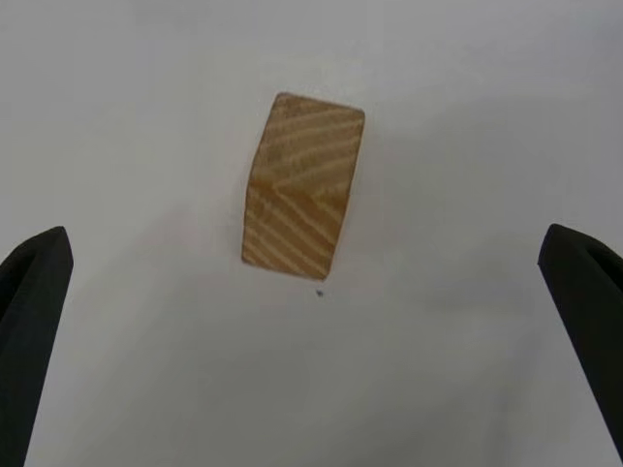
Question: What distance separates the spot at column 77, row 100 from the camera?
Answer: About 176mm.

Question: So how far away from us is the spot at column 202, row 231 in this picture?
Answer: Roughly 178mm.

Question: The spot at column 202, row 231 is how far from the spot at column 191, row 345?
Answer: About 34mm, straight-line.

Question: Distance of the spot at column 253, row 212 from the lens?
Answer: Close to 160mm.

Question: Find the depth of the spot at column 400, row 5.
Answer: The camera is 170mm from the spot at column 400, row 5.

